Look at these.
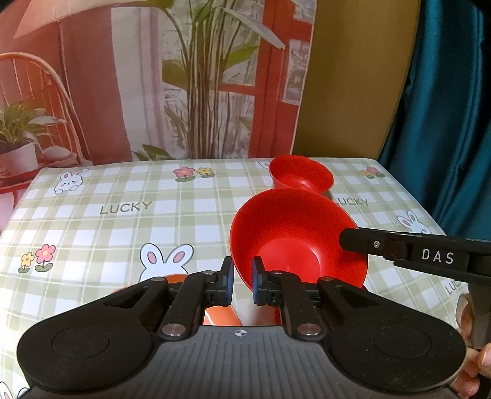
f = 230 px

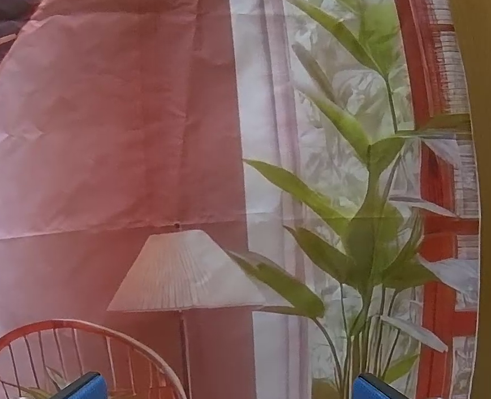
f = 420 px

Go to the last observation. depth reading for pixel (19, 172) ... 24.2 in.
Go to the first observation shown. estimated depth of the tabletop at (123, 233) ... 12.2 in.
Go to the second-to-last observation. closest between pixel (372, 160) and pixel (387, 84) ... Pixel (387, 84).
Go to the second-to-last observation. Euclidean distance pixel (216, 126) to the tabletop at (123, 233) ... 12.0 in.
